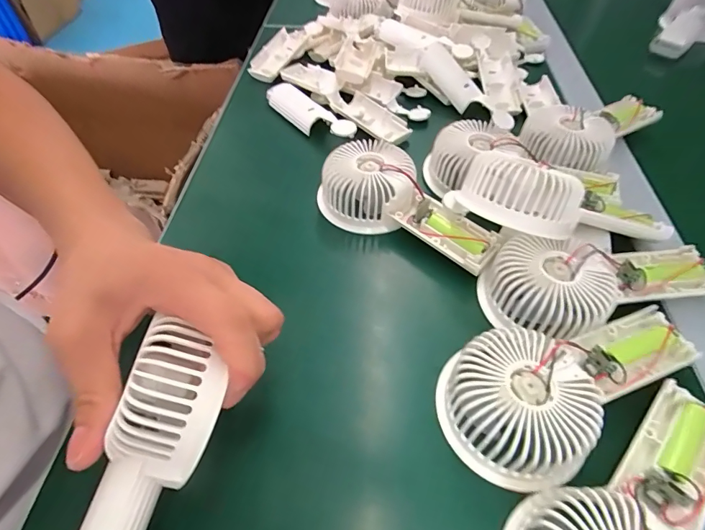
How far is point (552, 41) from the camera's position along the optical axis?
535 mm

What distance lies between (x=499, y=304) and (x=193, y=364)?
20.3 centimetres

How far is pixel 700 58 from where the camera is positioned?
0.589 m

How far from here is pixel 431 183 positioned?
0.386m

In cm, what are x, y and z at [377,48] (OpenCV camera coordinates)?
(3.0, -26.0, 49.5)

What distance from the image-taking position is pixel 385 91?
0.463 metres

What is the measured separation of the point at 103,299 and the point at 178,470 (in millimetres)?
89

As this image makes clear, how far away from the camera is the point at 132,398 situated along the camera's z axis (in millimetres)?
195

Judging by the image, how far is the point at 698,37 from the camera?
1.864 ft

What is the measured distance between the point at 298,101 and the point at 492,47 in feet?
0.825

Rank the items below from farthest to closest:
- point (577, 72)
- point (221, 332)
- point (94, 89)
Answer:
point (94, 89), point (577, 72), point (221, 332)

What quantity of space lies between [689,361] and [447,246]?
0.168 meters

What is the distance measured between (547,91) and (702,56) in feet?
1.042

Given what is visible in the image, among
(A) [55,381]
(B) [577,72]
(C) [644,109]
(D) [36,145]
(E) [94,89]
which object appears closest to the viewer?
(D) [36,145]

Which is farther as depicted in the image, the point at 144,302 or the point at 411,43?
the point at 411,43

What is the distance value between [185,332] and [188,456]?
5.9 centimetres

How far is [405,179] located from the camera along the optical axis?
341mm

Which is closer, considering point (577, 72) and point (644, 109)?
point (644, 109)

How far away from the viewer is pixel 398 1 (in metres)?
0.574

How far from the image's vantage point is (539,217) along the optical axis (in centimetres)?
28.1

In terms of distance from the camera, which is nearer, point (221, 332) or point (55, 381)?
point (221, 332)

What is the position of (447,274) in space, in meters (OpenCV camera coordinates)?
(0.075, 0.007, 0.327)

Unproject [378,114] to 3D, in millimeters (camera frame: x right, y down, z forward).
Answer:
(28, -162, 444)
